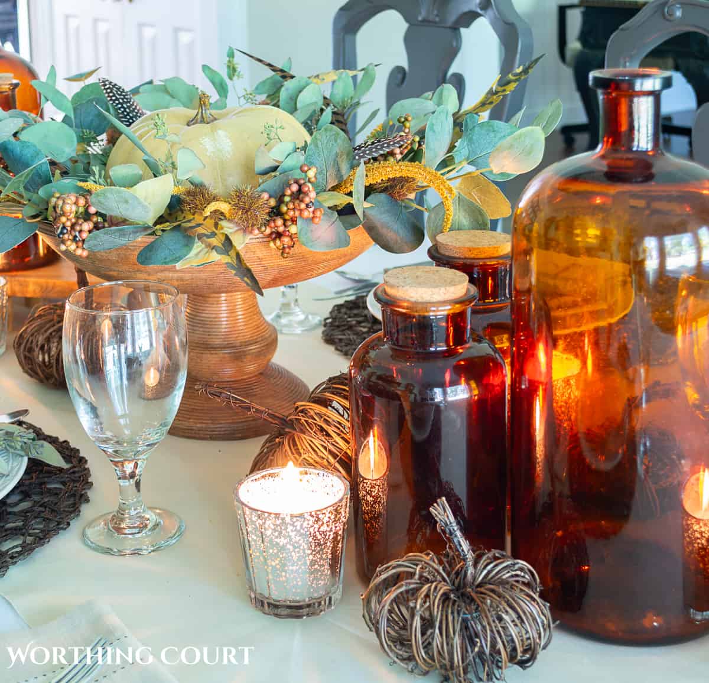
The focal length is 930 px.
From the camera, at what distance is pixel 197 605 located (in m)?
0.55

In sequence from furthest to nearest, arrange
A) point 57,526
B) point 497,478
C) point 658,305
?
point 57,526
point 497,478
point 658,305

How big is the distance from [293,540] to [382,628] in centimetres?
7

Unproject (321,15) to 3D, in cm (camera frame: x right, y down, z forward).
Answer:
(-13, -128, 365)

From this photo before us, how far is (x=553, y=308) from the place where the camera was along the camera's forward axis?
0.47 metres

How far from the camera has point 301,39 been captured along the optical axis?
375cm

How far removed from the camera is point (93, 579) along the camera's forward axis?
58cm

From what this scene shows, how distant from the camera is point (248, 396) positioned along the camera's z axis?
803 mm

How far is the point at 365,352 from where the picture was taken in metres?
0.52

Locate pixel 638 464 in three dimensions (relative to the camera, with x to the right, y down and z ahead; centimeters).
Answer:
(14, 6, 46)

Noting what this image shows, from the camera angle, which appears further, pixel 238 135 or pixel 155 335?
pixel 238 135

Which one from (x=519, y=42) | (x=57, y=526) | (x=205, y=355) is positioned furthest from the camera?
(x=519, y=42)

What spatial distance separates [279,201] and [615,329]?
0.24m

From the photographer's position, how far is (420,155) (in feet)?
2.37

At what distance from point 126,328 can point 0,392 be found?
381mm

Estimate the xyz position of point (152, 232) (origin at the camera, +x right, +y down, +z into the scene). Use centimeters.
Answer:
(-13, -7, 61)

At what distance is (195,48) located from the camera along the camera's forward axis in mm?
3514

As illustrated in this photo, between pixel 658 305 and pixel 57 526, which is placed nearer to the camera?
pixel 658 305

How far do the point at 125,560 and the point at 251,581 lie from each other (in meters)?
0.11

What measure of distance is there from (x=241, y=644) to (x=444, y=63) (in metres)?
1.26

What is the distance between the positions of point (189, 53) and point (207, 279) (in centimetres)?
307

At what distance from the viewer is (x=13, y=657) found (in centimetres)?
48

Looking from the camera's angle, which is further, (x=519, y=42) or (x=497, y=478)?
(x=519, y=42)
